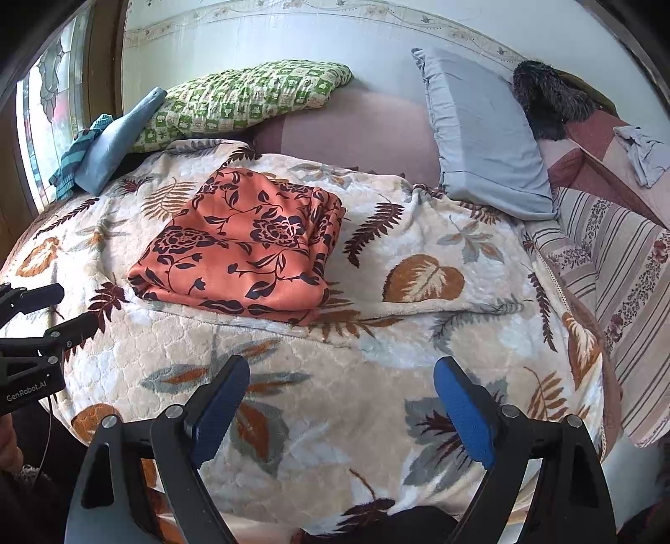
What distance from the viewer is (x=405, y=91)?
697 mm

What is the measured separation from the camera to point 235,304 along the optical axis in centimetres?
24.0

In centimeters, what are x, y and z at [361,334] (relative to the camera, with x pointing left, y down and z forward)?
(-2.4, 5.4, 28.4)

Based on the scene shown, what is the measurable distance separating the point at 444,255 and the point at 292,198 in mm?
277

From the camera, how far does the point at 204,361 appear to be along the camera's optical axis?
217 mm

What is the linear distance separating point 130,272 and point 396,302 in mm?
339

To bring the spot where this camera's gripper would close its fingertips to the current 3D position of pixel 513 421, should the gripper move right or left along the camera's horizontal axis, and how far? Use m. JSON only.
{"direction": "right", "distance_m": 0.056}

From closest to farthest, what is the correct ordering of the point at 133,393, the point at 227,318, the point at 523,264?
the point at 133,393
the point at 227,318
the point at 523,264

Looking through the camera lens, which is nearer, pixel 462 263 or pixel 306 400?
pixel 306 400

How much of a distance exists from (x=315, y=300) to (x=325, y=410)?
4.09 inches

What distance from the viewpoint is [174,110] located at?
0.440 meters

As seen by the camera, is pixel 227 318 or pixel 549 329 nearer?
pixel 227 318

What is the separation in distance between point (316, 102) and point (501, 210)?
52.7 centimetres

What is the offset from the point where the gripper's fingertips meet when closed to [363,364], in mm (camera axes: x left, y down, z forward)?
(-23, 45, 130)

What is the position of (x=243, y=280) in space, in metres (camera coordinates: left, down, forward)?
(0.094, -0.005, 0.240)

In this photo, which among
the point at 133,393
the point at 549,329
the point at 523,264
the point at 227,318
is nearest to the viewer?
the point at 133,393

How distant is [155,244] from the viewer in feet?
0.804

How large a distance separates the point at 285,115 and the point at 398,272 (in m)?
0.526

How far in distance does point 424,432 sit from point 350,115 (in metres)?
0.696

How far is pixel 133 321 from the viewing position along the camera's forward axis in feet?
0.721

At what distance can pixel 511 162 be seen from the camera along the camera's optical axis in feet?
1.642

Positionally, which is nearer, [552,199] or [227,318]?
[227,318]

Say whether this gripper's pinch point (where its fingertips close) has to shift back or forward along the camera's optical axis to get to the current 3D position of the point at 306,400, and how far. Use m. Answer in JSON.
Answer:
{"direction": "forward", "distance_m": 0.093}

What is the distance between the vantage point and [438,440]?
215 mm

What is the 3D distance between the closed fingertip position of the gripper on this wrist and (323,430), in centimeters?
12.3

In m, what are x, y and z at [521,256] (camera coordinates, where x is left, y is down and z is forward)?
(-0.422, -0.068, 0.490)

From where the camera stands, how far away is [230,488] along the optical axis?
15.2 centimetres
